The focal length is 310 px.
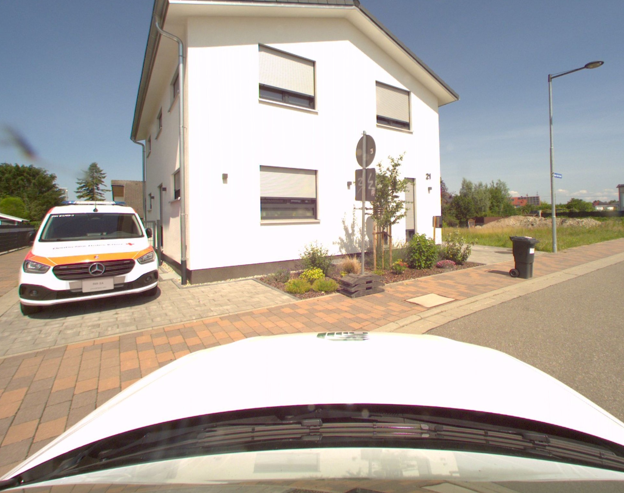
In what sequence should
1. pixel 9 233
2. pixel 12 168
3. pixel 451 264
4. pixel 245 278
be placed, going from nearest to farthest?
pixel 245 278 < pixel 451 264 < pixel 9 233 < pixel 12 168

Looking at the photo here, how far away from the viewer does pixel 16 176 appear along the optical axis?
108 ft

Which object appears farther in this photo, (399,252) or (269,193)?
(399,252)

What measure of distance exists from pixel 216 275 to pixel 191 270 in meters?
0.55

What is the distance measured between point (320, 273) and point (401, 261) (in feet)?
8.09

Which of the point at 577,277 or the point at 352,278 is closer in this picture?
the point at 352,278

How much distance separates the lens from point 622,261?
8709 millimetres

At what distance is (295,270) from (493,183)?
7152 cm

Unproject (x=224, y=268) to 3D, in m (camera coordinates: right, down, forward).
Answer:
(-1.97, 0.46, 7.43)

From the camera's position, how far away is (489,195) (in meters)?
60.6

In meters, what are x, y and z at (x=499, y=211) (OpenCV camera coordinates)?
(38.73, -7.07, 61.35)

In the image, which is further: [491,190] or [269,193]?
[491,190]

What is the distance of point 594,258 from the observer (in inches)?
360

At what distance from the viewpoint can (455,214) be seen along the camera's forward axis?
54309 millimetres

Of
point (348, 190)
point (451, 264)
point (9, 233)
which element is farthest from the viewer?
point (9, 233)

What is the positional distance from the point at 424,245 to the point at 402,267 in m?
1.09

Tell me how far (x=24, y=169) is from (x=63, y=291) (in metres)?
38.3

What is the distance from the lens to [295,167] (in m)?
8.21

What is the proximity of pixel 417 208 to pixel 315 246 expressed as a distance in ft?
15.7

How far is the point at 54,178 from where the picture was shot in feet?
116

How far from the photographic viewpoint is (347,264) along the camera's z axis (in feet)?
25.3

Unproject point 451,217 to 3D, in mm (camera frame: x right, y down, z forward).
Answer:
(24722, -5035, 53364)

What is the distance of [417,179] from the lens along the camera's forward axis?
35.0 ft
